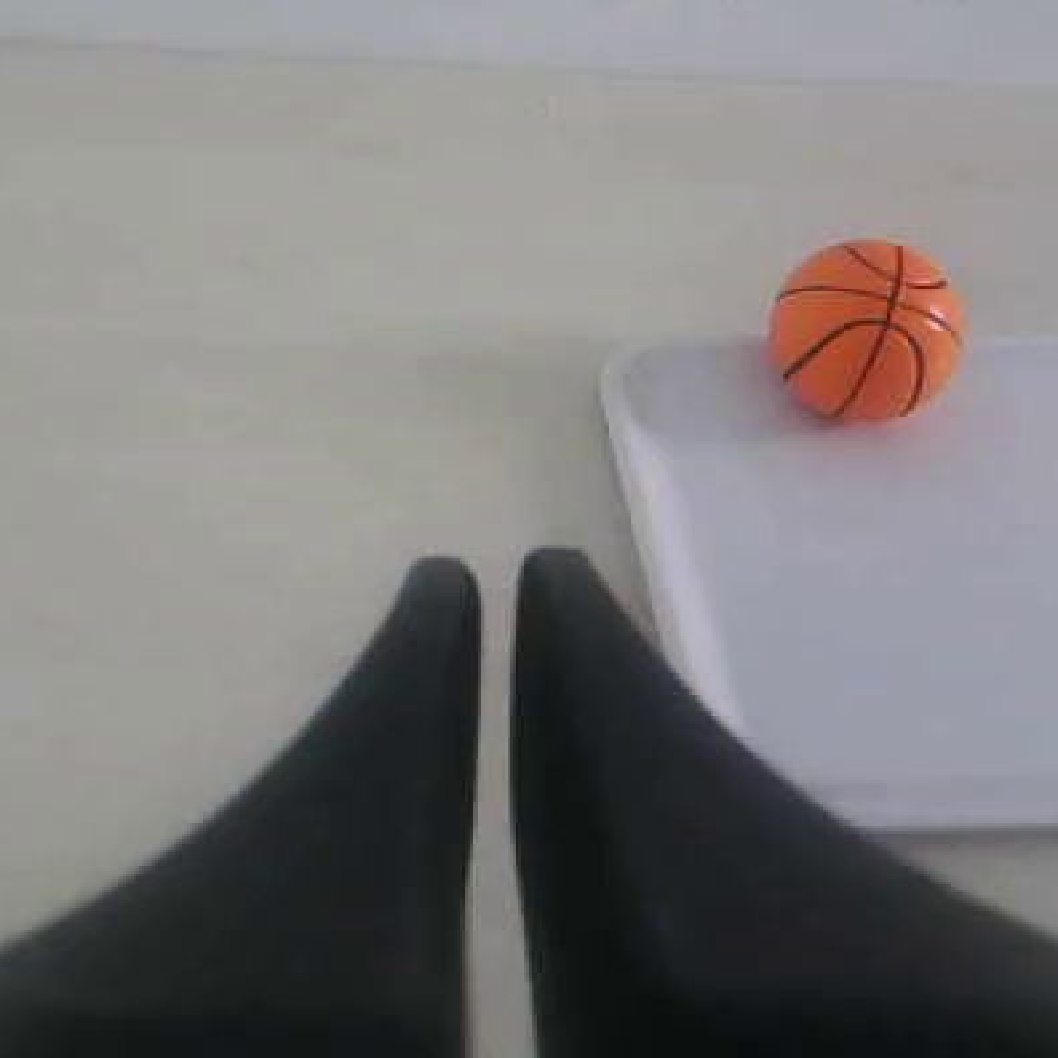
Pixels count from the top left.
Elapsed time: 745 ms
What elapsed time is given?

745 ms

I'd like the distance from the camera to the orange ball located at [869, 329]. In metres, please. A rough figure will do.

around 0.41 meters

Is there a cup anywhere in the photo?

No, there isn't.

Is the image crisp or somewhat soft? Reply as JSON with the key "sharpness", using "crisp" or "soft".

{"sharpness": "soft"}

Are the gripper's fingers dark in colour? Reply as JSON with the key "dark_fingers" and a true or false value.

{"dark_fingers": true}

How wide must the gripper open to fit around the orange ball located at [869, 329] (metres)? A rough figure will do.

around 0.06 meters

